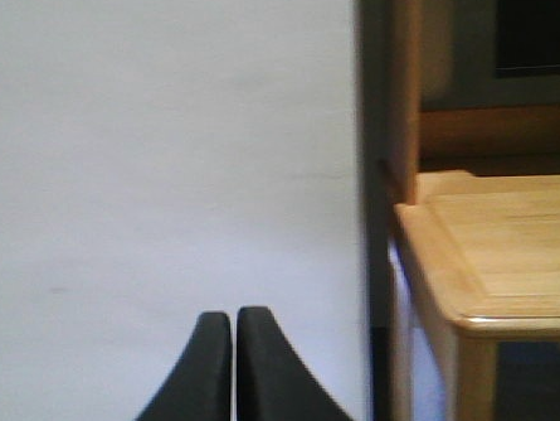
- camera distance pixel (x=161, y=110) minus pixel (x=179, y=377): 73.2 centimetres
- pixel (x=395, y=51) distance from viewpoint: 88.9 centimetres
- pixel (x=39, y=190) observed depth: 87.0 centimetres
